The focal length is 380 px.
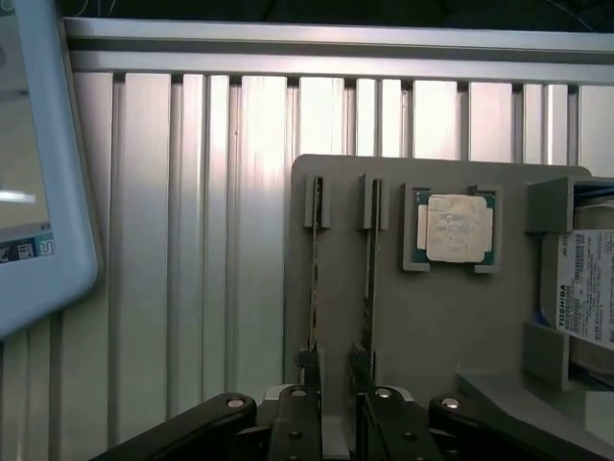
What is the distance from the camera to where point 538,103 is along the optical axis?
0.872 feet

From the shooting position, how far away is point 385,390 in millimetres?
107

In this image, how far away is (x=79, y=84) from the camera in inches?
10.08

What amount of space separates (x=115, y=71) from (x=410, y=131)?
0.684 feet

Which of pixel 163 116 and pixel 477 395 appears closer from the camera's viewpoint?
pixel 477 395

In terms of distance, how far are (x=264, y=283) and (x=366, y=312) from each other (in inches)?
2.78

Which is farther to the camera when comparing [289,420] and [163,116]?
[163,116]

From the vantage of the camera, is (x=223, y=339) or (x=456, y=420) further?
(x=223, y=339)

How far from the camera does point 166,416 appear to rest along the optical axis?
256mm

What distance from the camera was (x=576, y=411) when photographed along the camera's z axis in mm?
257

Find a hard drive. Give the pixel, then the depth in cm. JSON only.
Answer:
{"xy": [585, 287], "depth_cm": 20.9}

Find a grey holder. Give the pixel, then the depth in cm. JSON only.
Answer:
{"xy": [432, 317], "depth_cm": 25.3}

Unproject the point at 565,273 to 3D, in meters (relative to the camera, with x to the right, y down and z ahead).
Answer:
(0.156, 0.023, 0.225)

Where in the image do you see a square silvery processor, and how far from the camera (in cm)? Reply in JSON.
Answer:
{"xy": [458, 229], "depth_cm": 24.1}

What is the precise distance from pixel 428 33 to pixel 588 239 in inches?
6.71

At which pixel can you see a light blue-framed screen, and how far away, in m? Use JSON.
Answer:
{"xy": [38, 172], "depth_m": 0.223}

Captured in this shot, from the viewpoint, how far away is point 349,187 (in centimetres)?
25.4

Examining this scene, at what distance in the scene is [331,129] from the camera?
0.858ft

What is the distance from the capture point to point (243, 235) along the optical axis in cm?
25.8

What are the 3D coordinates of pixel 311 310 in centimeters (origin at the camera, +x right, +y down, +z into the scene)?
(0.3, 4.8, 24.0)

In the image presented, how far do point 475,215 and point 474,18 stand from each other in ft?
3.688
